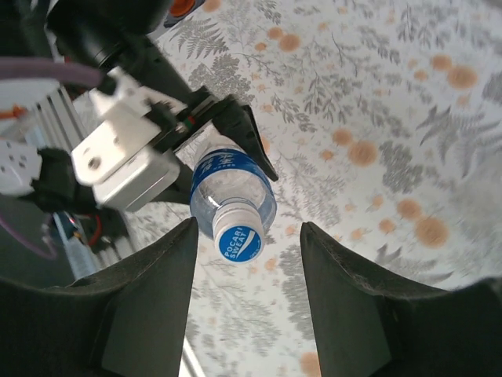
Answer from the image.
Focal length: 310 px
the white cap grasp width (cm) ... 2.9
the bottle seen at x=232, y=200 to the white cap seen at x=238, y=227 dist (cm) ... 2.6
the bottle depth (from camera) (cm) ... 19.9
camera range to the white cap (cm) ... 17.7
